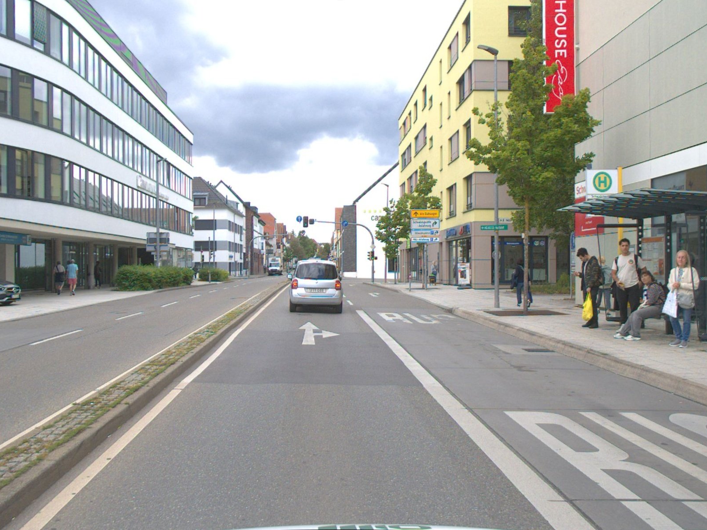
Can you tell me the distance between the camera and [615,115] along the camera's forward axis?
20.8m

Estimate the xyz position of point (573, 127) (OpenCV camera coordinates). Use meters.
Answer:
(5.76, -3.42, 18.79)

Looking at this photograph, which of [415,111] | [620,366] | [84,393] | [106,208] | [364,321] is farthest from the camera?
[415,111]

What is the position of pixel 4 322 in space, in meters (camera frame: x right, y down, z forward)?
(-10.01, 1.57, 20.22)

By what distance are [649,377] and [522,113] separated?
1135 centimetres

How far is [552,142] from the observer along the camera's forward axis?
1943 cm

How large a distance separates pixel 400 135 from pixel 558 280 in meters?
41.3

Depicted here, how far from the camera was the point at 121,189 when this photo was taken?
164 ft

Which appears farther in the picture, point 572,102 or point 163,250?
point 163,250

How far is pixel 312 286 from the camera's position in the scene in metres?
21.3

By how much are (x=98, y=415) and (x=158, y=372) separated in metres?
2.37

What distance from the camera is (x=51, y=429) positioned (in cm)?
592

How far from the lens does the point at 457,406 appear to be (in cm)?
774

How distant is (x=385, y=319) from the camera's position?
782 inches

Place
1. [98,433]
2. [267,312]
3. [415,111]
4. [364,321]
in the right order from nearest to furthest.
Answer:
[98,433] → [364,321] → [267,312] → [415,111]

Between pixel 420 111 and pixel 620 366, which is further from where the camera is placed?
pixel 420 111

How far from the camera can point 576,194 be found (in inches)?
940

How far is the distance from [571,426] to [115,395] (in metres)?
4.62

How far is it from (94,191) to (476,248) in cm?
2361

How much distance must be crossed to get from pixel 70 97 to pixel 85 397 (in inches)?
1419

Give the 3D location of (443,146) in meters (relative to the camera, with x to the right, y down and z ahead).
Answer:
(6.08, -7.59, 48.24)

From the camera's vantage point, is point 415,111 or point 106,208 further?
point 415,111

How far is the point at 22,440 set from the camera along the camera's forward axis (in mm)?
6038
